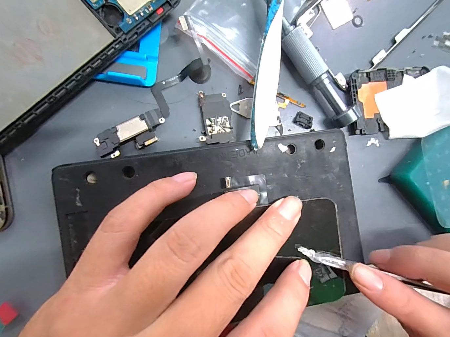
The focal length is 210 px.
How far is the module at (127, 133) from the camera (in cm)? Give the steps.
Edge pixels: (96, 149), (165, 119)
Real size ≈ 4.7 cm
Apparent size = √((165 − 96)² + (149 − 119)²) = 75 px
Depth = focal length × real size / apparent size = 210 × 4.7 / 75 = 13.2 cm
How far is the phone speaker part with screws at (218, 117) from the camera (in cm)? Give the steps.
Edge pixels: (217, 93), (217, 143)
Real size ≈ 3.3 cm
Apparent size = 143 − 93 = 50 px
Depth = focal length × real size / apparent size = 210 × 3.3 / 50 = 13.9 cm
